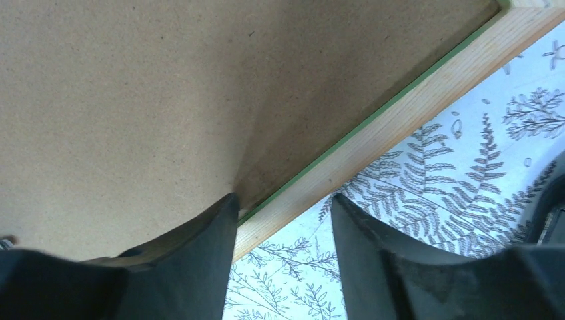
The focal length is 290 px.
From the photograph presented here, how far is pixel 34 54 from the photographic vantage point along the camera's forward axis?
0.427 feet

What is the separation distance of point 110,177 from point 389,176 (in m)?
0.149

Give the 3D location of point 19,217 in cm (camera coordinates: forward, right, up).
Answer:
(17.3, -16.2, -3.3)

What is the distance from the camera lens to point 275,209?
0.487 feet

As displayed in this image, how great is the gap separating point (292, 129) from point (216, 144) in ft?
0.125

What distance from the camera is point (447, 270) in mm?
43

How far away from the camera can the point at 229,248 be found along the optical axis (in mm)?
125

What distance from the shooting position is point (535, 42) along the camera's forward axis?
11.0 centimetres

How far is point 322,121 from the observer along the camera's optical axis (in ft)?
0.428

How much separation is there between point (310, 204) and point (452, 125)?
0.254 feet

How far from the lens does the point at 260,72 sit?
0.406 ft

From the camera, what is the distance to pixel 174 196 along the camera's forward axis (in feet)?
0.511

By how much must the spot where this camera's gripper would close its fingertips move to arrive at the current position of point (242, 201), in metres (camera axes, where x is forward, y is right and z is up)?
(0.003, -0.022, -0.002)

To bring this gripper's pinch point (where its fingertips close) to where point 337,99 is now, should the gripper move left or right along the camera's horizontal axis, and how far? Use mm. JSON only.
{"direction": "right", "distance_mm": 24}

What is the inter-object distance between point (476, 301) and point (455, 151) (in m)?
0.117

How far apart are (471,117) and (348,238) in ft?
0.277

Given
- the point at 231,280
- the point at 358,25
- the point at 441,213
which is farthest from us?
the point at 231,280

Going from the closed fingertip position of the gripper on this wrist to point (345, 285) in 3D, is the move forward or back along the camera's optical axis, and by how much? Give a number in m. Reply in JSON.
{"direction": "back", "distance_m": 0.034}

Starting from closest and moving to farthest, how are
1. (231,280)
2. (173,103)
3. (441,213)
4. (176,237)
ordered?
1. (176,237)
2. (173,103)
3. (441,213)
4. (231,280)

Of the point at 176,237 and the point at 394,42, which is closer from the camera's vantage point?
the point at 176,237

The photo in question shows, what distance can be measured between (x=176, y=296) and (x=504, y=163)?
155 mm

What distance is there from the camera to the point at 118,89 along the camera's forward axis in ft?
0.436

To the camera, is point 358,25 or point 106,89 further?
point 106,89

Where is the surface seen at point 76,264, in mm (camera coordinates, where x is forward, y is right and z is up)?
(41, -30, -14)

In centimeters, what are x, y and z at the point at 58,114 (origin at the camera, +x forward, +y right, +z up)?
(14.2, -11.2, 2.4)

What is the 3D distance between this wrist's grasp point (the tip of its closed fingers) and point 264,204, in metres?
0.011
